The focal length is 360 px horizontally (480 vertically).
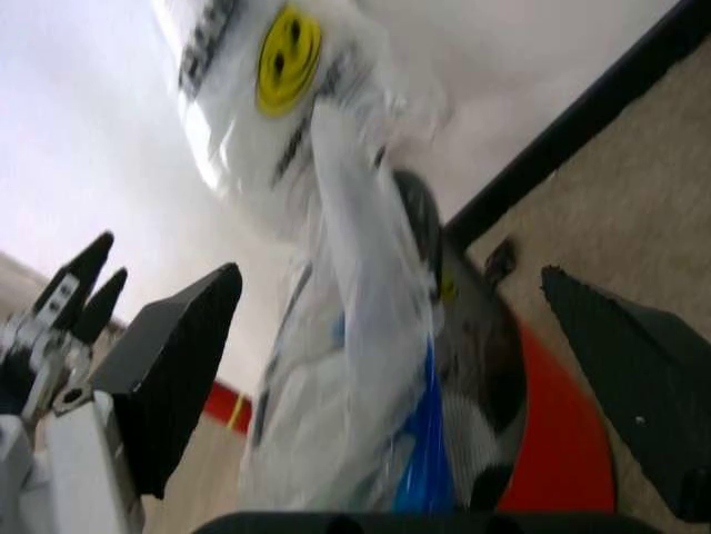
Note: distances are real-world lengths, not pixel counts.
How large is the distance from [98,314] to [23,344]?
11.8 cm

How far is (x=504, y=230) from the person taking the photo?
549mm

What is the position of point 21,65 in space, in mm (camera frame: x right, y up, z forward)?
(-503, 236, 546)

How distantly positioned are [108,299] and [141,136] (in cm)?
31.4

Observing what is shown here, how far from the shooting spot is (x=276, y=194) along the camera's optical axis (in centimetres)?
50.5

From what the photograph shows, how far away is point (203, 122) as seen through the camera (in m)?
0.46

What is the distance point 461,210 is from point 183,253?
0.55 meters

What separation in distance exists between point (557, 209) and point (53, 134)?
0.81 meters

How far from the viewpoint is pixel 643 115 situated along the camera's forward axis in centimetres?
42.3

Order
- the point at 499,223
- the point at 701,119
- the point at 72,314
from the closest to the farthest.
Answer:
the point at 72,314
the point at 701,119
the point at 499,223

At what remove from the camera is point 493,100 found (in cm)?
47.3

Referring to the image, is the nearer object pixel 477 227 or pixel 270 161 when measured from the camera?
pixel 270 161

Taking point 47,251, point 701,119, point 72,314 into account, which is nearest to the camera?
point 72,314

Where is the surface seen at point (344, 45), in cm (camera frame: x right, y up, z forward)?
(-0.7, 20.0, 42.2)

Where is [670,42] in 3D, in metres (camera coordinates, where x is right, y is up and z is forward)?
(0.360, 0.192, 0.399)

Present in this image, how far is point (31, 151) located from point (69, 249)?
200 millimetres

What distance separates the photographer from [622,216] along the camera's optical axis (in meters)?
0.40

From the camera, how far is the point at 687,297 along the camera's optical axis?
32.6 centimetres

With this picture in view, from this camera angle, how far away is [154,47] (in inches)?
19.62

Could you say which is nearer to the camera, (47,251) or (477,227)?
(477,227)

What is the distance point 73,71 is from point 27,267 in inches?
17.62

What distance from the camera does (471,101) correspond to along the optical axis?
18.81 inches
